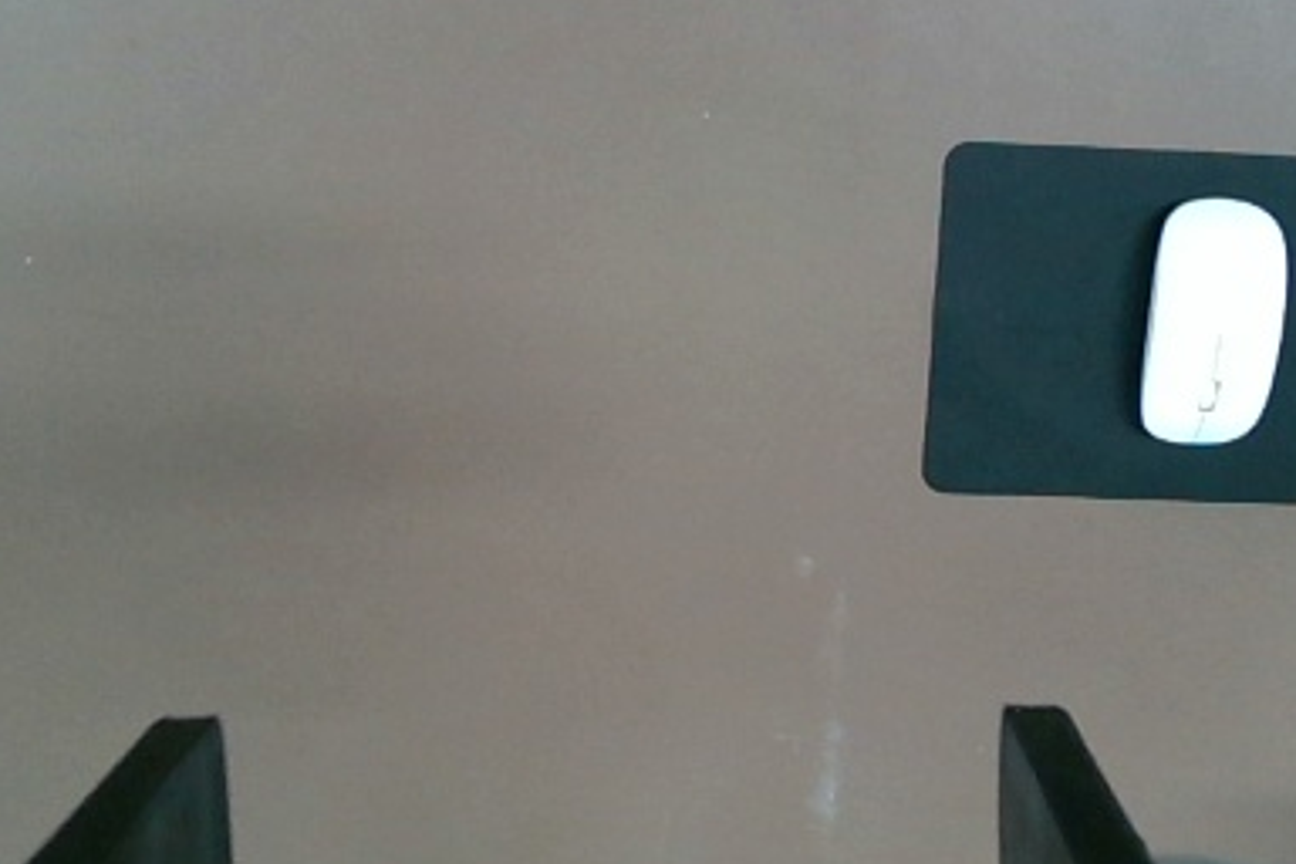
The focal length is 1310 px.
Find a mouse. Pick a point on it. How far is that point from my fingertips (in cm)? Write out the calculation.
Where the fingertips would meet: at (620, 735), depth ≈ 16.4 cm
Mouse: at (1220, 278), depth ≈ 57.0 cm
Forward = object depth − fingertip depth = 57.0 − 16.4 = 40.6 cm
Right of the fingertips ≈ 23.7 cm
Down from the fingertips ≈ -4.6 cm
Distance = √(forward² + right² + down²) = √(40.6² + 23.7² + (-4.6)²) = 47.2 cm
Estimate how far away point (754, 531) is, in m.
0.60
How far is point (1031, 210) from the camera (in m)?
0.58
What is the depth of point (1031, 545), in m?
0.61
